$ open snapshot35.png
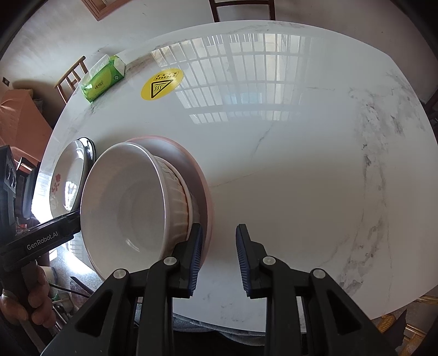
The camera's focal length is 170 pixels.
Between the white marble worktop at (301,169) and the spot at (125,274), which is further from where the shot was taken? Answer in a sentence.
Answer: Of the spot at (125,274) and the white marble worktop at (301,169), the more distant from the viewpoint is the white marble worktop at (301,169).
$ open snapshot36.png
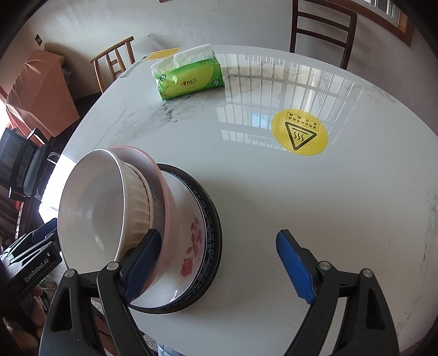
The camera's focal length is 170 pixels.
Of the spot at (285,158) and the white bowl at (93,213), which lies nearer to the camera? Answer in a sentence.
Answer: Comparing the spot at (285,158) with the white bowl at (93,213), the nearer to the camera is the white bowl at (93,213).
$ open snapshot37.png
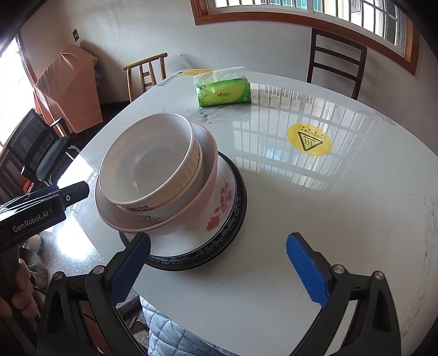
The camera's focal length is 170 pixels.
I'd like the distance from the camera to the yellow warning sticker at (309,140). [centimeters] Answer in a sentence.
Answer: The yellow warning sticker at (309,140) lies at roughly 29.7 centimetres from the camera.
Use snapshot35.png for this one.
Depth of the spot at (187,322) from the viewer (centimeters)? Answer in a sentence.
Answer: The spot at (187,322) lies at roughly 19.2 centimetres from the camera.
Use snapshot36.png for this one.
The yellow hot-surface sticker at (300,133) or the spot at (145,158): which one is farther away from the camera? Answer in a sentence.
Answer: Of the yellow hot-surface sticker at (300,133) and the spot at (145,158), the more remote from the camera is the yellow hot-surface sticker at (300,133).
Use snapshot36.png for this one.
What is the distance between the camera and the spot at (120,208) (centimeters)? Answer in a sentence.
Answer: The spot at (120,208) is at a depth of 15.1 centimetres.
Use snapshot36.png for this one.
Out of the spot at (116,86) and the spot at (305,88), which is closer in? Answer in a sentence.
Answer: Depth-wise, of the spot at (116,86) and the spot at (305,88), the nearer is the spot at (305,88).
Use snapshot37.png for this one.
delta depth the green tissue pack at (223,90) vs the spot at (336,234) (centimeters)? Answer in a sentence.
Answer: The distance from the camera to the green tissue pack at (223,90) exceeds that to the spot at (336,234) by 16.6 centimetres.
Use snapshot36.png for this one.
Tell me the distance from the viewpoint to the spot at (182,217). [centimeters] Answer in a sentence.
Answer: The camera sees the spot at (182,217) at a depth of 19.7 centimetres.
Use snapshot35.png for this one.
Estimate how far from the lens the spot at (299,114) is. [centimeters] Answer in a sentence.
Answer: Looking through the camera, the spot at (299,114) is about 20.6 centimetres away.
